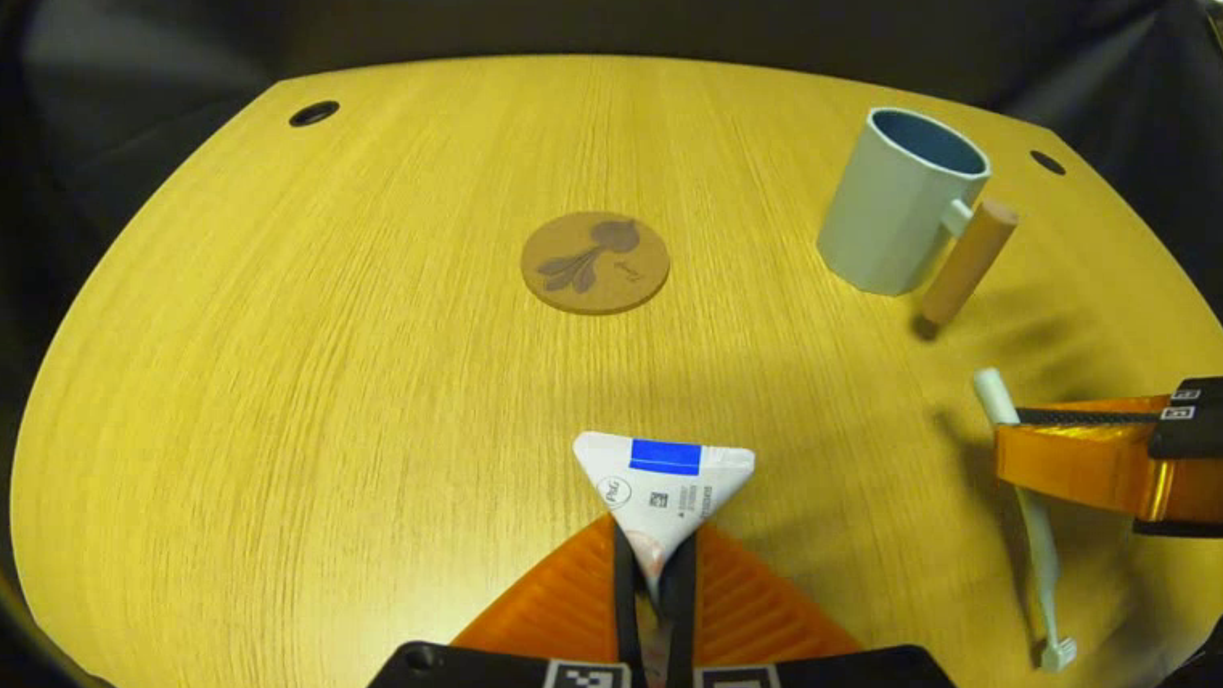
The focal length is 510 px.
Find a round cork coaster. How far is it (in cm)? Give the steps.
Pixel: (597, 261)
Endpoints: (521, 262), (669, 262)
Apparent size = 669 - 521 = 148 px
Actual size ≈ 8.7 cm
Distance = focal length · actual size / apparent size = 510 · 8.7 / 148 = 30.0 cm
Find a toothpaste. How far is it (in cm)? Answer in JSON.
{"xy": [661, 481], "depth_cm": 13.0}
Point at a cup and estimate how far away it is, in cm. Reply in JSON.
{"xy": [903, 208], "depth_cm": 25.0}
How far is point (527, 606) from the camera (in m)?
0.091
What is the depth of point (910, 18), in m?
0.471
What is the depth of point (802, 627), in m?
0.085
